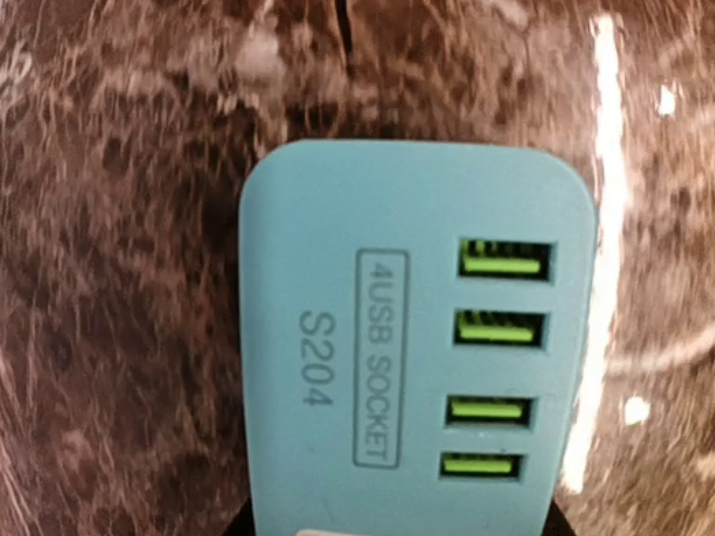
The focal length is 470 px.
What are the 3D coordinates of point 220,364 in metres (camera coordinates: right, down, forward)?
(-0.030, 0.021, 0.100)

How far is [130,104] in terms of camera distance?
92 mm

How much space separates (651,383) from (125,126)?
0.437ft

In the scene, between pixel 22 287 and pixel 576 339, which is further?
pixel 22 287

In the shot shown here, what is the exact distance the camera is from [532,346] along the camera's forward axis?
62 millimetres

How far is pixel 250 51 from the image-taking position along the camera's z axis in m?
0.09

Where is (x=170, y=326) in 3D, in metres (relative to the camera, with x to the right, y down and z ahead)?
(-0.042, 0.013, 0.099)

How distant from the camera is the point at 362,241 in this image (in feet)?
0.20

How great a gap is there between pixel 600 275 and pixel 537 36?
0.167ft

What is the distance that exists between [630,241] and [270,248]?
74 mm

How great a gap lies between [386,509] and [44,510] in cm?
12.4

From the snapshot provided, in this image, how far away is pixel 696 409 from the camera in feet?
0.30

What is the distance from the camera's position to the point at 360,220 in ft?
0.20

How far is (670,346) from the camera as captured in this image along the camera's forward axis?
0.09 metres

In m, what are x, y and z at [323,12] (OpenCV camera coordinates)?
(-0.007, -0.052, 0.086)

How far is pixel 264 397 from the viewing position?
6.7 centimetres

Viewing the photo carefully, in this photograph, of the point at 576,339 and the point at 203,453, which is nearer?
the point at 576,339

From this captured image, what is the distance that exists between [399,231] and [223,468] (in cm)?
7.9

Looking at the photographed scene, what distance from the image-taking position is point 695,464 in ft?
0.31

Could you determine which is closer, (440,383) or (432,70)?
(440,383)

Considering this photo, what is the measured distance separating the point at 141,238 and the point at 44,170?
1.34 inches
